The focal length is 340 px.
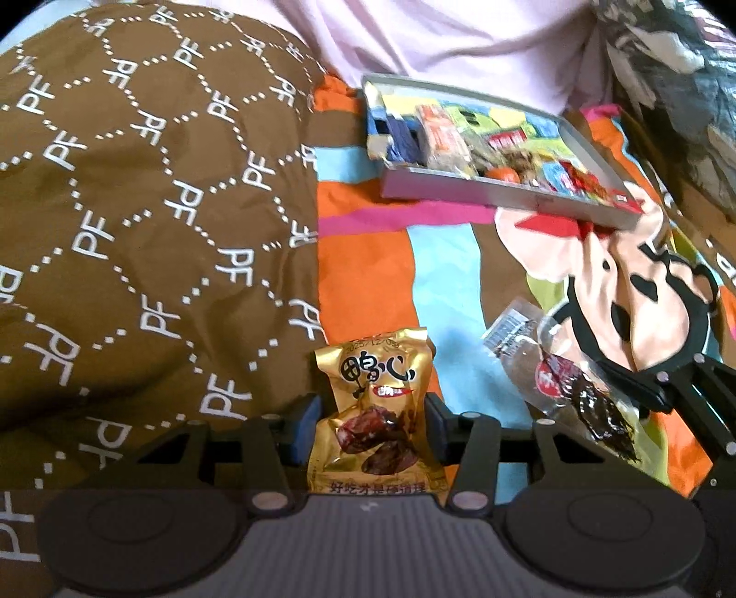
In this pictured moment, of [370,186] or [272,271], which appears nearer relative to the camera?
[272,271]

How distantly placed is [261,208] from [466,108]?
1.196 feet

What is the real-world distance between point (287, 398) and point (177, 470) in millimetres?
104

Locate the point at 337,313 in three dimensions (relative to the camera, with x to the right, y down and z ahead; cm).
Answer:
(-2.1, -0.3, 22.4)

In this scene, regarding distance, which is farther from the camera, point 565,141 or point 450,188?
point 565,141

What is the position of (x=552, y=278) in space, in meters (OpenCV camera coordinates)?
(0.182, -0.041, 0.306)

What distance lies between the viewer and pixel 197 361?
173 millimetres

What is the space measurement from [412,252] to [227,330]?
0.149m

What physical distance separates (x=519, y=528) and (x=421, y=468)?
8.8 centimetres

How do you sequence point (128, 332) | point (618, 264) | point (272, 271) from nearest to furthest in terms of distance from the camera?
point (128, 332)
point (272, 271)
point (618, 264)

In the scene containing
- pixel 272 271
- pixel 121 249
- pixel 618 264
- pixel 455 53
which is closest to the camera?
pixel 121 249

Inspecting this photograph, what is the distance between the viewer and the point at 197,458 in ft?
0.223

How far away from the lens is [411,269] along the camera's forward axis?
255mm

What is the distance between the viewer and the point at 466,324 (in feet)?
0.834

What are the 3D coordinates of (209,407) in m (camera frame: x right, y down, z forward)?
(-0.080, 0.044, 0.153)

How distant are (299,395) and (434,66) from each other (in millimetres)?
513

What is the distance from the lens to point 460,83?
43.6cm

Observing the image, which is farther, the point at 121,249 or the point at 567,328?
the point at 567,328

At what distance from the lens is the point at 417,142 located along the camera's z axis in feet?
1.036

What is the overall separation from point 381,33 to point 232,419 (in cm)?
50.8

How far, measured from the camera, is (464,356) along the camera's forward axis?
23.3 centimetres

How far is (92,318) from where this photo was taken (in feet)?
0.446

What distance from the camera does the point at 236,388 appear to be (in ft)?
0.560
